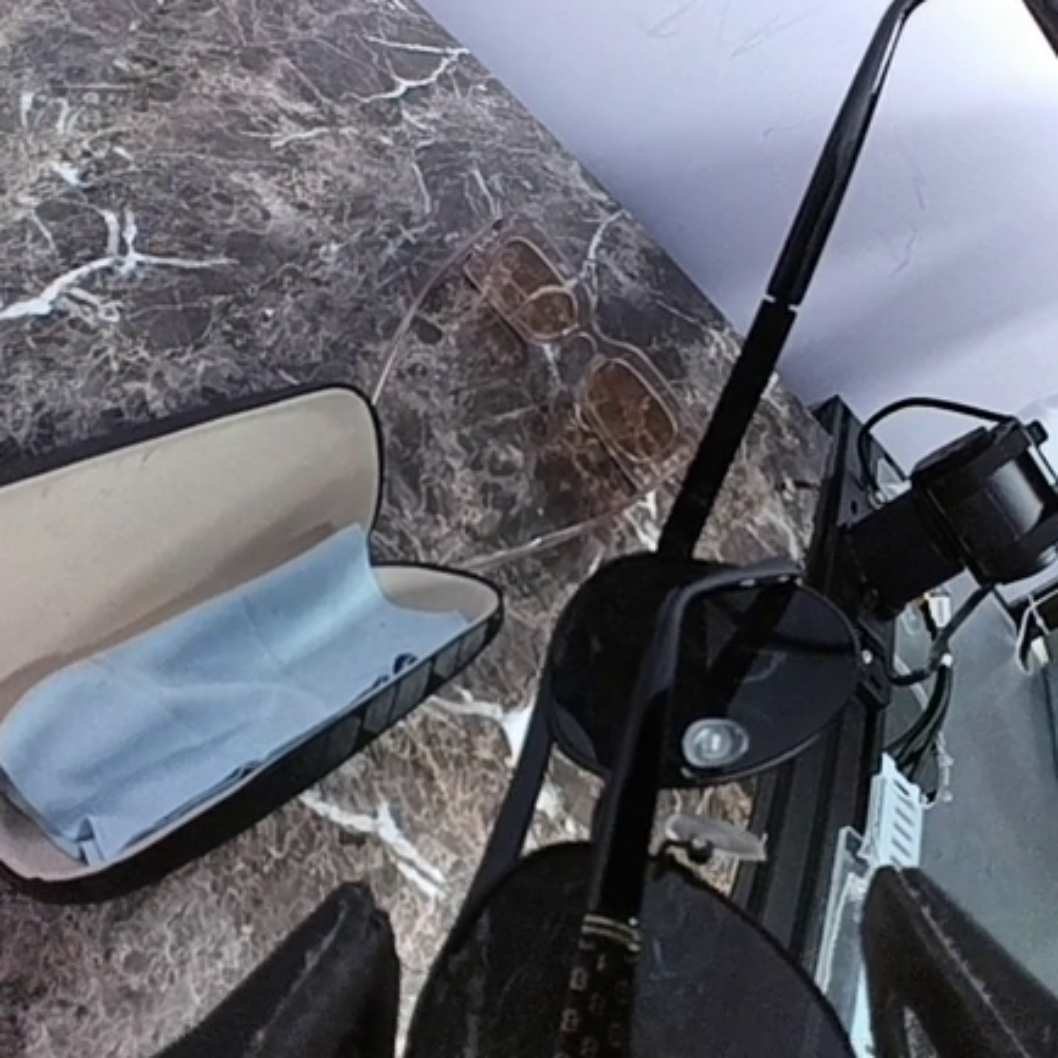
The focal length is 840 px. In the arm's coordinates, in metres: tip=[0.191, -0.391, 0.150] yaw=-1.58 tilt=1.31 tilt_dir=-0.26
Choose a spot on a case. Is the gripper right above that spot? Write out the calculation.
Case: pixel (13, 576)
Where the gripper would land: (633, 920)
Offset right in the picture ≈ -0.090 m
Offset up in the picture ≈ 0.068 m
Picture right, in the arm's axes = (cos(yaw), sin(yaw)) = (cos(-1.58), sin(-1.58)) = (-0.009, -1.000)
Picture up, in the arm's axes = (-sin(yaw), cos(yaw)) = (1.000, -0.009)
Move = offset right × picture right + offset up × picture up = -0.090 × (-0.009, -1.000) + 0.068 × (1.000, -0.009) = (0.069, 0.089) m
Goal = tip + move = (0.191, -0.391) + (0.069, 0.089) = (0.260, -0.302) m
Length of the move = √(0.069² + 0.089²) = 0.113 m
Lined up (within 0.02 m)? 0.113 ≥ 0.02, so no
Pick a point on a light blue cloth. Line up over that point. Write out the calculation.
Light blue cloth: pixel (149, 727)
Where the gripper would land: (633, 920)
Offset right in the picture ≈ -0.046 m
Offset up in the picture ≈ 0.049 m
Picture right, in the arm's axes = (cos(yaw), sin(yaw)) = (cos(-1.58), sin(-1.58)) = (-0.009, -1.000)
Picture up, in the arm's axes = (-sin(yaw), cos(yaw)) = (1.000, -0.009)
Move = offset right × picture right + offset up × picture up = -0.046 × (-0.009, -1.000) + 0.049 × (1.000, -0.009) = (0.049, 0.046) m
Goal = tip + move = (0.191, -0.391) + (0.049, 0.046) = (0.240, -0.345) m
Length of the move = √(0.049² + 0.046²) = 0.067 m
Lined up already (within 0.02 m)? 0.067 ≥ 0.02, so no
